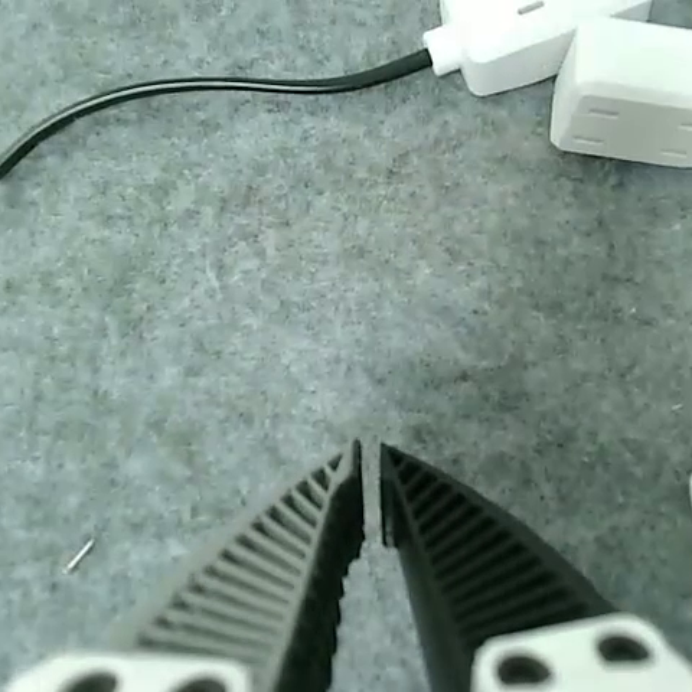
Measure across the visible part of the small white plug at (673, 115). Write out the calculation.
Physical size ≈ 3.3 cm
Edge pixels: (666, 165), (686, 30)
Apparent size = √((686 - 666)² + (165 - 30)²) = 136 px
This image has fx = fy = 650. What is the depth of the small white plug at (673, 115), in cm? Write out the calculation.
Depth = focal length · physical size / apparent size = 650 · 3.3 / 136 = 15.8 cm
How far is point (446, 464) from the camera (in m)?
0.164
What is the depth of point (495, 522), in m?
0.093
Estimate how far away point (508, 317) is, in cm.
16.9
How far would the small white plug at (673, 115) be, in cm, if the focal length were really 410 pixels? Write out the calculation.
Depth = focal length · physical size / apparent size = 410 · 3.3 / 136 = 9.9 cm
